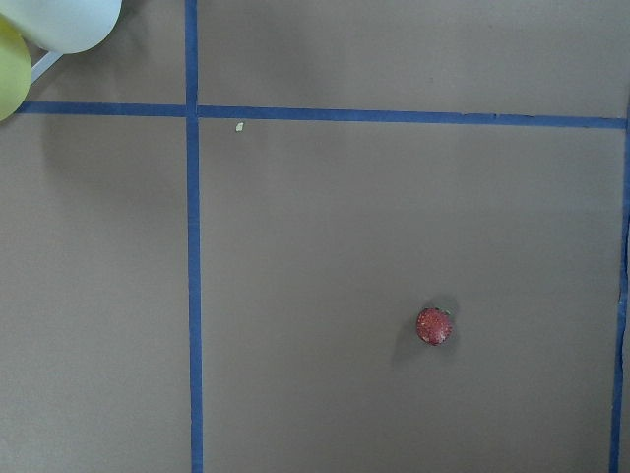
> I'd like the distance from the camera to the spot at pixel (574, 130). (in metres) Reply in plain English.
Seen from the camera, the spot at pixel (574, 130) lies at a depth of 0.416 metres.
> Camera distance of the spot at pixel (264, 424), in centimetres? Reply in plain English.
Looking through the camera, the spot at pixel (264, 424) is about 40.1 centimetres away.
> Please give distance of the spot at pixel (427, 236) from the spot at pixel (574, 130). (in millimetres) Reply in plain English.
From the spot at pixel (427, 236) to the spot at pixel (574, 130) it is 167 millimetres.
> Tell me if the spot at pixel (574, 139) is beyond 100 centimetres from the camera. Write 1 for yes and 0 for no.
0
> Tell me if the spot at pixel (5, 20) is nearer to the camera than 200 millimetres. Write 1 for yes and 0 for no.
0
